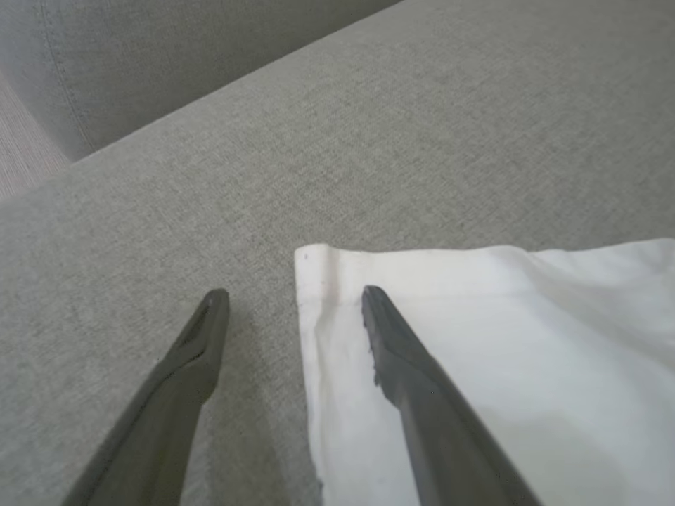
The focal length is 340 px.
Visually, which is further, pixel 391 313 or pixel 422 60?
pixel 422 60

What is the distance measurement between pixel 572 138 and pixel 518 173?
1.26 inches

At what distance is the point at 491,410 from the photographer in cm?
9.5

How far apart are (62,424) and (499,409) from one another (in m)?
0.122

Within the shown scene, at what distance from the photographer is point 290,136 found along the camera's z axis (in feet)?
0.449

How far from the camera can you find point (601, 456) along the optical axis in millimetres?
90

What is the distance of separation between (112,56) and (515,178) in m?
0.268

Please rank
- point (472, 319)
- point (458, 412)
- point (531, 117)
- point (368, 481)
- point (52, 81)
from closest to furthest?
point (458, 412) → point (368, 481) → point (472, 319) → point (531, 117) → point (52, 81)

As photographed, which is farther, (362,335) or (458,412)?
(362,335)

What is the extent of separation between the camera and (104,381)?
0.296 ft

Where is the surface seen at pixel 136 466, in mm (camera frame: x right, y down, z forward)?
(-33, 36, 51)

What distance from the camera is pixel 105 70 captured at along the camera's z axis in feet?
0.759

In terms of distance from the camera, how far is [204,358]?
0.077 m

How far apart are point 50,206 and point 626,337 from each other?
198 millimetres

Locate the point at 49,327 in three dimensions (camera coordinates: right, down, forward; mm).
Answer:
(-90, 23, 95)

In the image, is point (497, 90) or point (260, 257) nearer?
point (260, 257)

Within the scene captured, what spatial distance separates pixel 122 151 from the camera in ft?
0.434

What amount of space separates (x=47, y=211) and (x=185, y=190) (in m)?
0.055

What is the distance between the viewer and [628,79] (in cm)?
16.6

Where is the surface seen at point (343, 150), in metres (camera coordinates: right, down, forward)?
(0.002, -0.039, 0.135)

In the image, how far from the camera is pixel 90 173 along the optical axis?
0.126 m

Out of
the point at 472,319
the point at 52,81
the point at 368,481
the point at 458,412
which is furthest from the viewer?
the point at 52,81

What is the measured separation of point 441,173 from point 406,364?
0.264 ft
